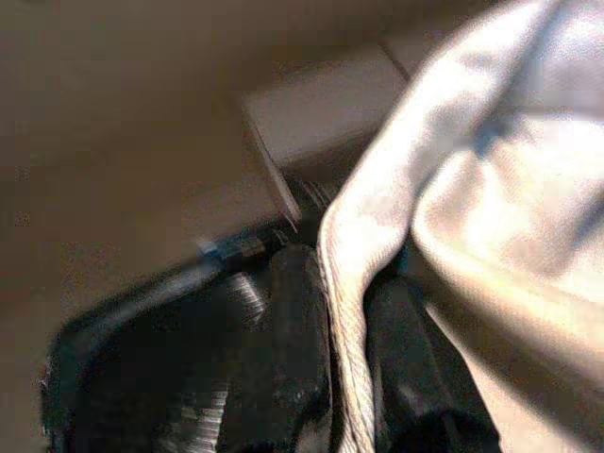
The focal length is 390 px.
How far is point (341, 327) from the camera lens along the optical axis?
72mm

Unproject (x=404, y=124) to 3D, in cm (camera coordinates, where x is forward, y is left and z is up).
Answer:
(9.1, -2.4, 2.4)

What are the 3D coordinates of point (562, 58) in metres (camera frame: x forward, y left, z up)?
(0.100, -0.067, 0.044)

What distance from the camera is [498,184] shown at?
10.0cm

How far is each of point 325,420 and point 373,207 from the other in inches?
1.71

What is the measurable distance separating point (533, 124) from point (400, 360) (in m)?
0.081

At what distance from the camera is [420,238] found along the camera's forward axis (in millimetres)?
86

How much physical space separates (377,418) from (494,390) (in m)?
0.032

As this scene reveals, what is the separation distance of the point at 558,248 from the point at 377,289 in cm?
5.0

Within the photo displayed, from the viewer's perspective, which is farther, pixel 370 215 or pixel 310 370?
pixel 370 215

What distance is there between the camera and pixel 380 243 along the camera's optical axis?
0.079 meters

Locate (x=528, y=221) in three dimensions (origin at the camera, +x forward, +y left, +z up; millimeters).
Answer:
(95, -56, 1)

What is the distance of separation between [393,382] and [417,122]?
59mm

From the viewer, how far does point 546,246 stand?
0.091 m

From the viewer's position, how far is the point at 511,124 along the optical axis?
0.104 meters

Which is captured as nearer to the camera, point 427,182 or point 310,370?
point 310,370

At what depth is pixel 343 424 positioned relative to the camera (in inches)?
2.60

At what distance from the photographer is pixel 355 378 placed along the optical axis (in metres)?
0.067

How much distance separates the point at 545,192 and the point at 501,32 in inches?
1.63

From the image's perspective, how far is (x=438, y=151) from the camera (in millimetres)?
93
